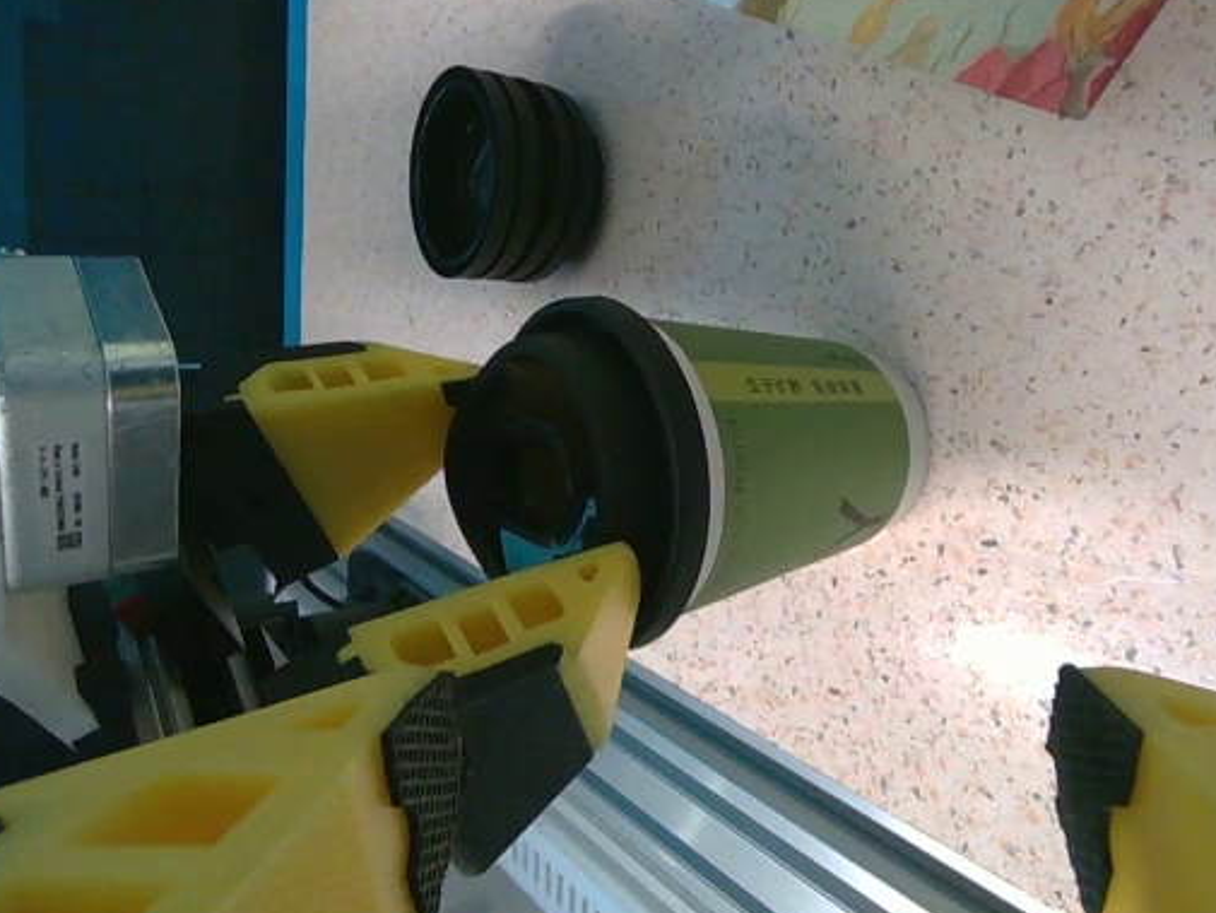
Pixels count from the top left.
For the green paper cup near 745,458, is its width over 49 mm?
Yes.
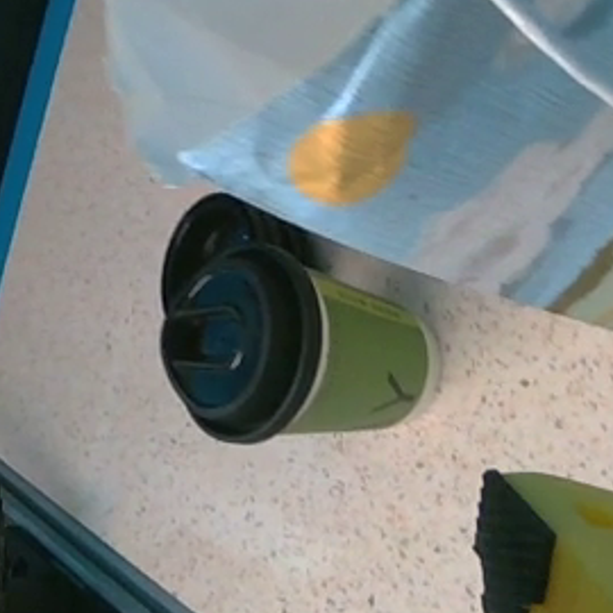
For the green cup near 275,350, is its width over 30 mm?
Yes.
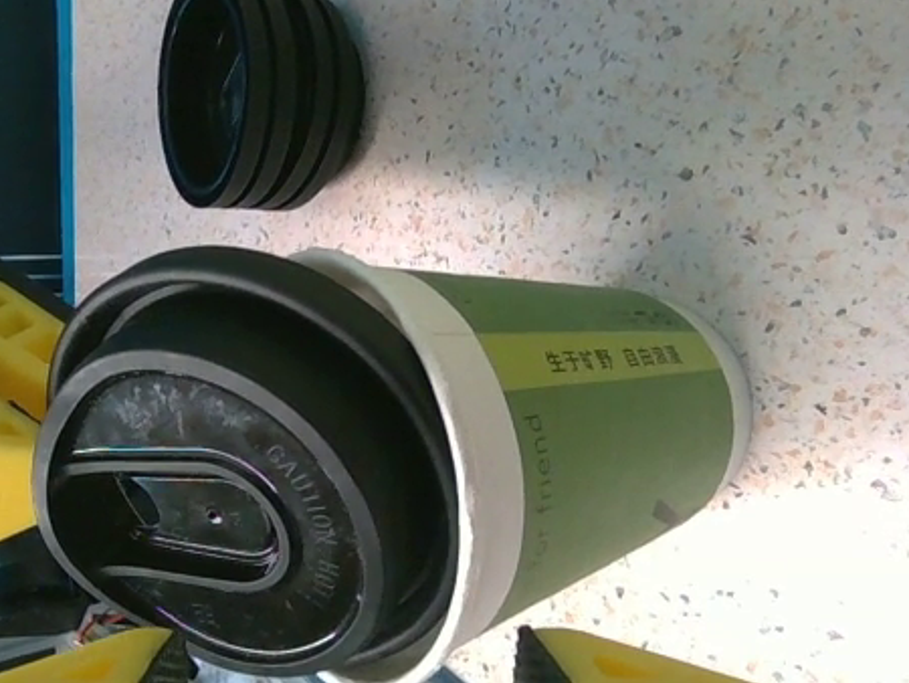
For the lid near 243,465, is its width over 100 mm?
No.
